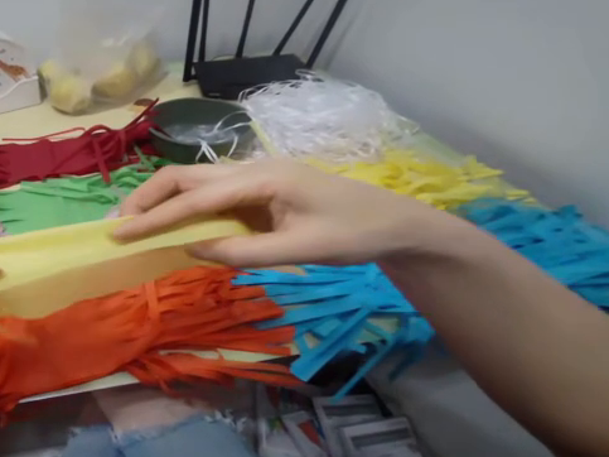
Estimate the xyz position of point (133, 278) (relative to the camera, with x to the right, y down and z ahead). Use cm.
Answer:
(-8.3, 3.6, 21.2)

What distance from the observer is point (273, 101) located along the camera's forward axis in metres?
0.724

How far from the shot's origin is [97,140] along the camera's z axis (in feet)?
1.960

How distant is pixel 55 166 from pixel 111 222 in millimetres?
445

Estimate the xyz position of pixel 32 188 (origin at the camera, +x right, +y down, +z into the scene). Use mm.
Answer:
(-349, -82, 489)

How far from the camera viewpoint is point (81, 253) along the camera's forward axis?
0.182 m

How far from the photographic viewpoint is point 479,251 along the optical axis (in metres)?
0.244

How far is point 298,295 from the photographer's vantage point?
48.7 cm

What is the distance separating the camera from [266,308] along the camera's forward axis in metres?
0.468

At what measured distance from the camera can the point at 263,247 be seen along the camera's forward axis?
0.194m

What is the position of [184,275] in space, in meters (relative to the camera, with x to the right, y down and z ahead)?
(-0.117, 0.069, 0.457)

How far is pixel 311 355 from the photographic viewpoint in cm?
45.2

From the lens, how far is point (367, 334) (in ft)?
1.638

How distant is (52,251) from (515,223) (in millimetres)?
576

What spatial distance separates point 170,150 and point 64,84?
0.245 meters
